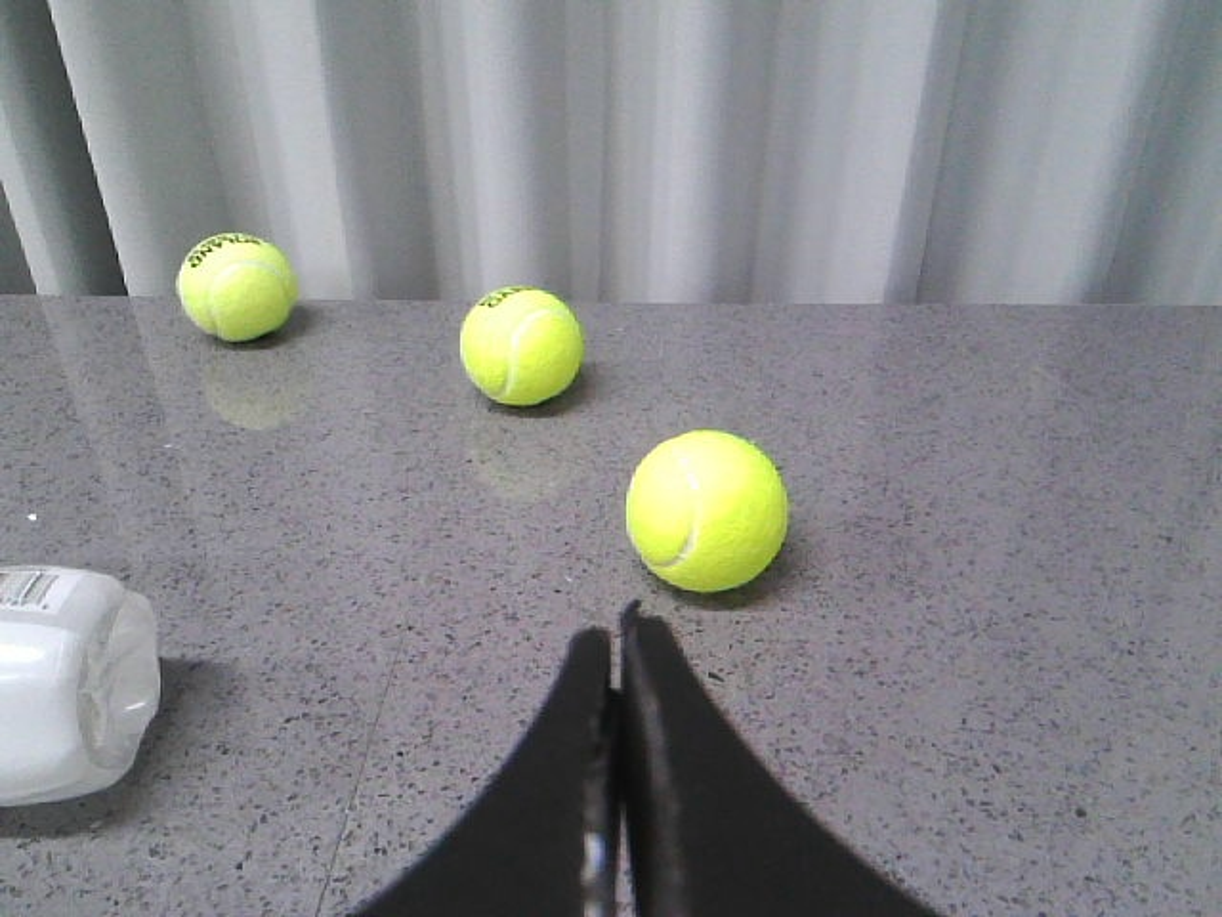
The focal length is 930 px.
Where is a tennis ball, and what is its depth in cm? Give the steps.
Position in the image: (707, 495)
Endpoints: (707, 430), (707, 591)
Size in pixels = 591 − 430 = 161 px
Real size ≈ 6.5 cm
Distance from the camera = focal length × real size ÷ size in pixels = 930 × 6.5 ÷ 161 = 37.5 cm
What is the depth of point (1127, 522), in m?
0.442
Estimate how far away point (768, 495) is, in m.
0.373
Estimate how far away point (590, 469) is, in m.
0.484
